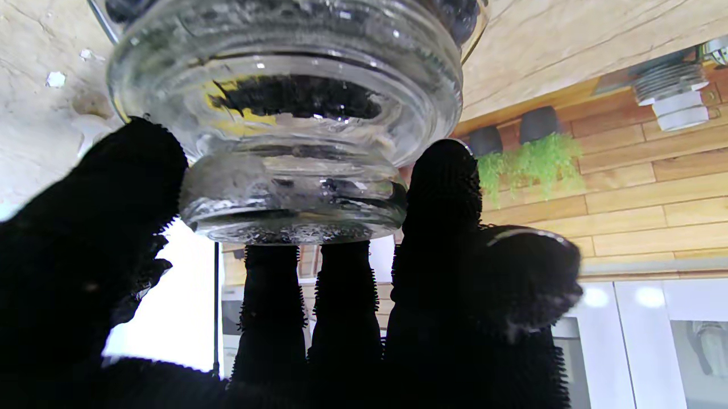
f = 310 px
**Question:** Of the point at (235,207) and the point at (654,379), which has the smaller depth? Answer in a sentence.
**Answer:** Weighing the point at (235,207) against the point at (654,379) for camera distance, the nearer is the point at (235,207).

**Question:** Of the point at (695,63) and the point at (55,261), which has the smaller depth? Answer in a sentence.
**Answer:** Weighing the point at (695,63) against the point at (55,261) for camera distance, the nearer is the point at (55,261).

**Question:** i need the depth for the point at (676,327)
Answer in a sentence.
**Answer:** In camera coordinates, the point at (676,327) has a depth of 13.1 in.

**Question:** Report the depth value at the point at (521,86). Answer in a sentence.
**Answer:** Relative to the camera, the point at (521,86) sits at a depth of 13.3 in.

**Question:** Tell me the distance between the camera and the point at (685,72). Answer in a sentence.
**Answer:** The camera is separated from the point at (685,72) by 14.5 in.

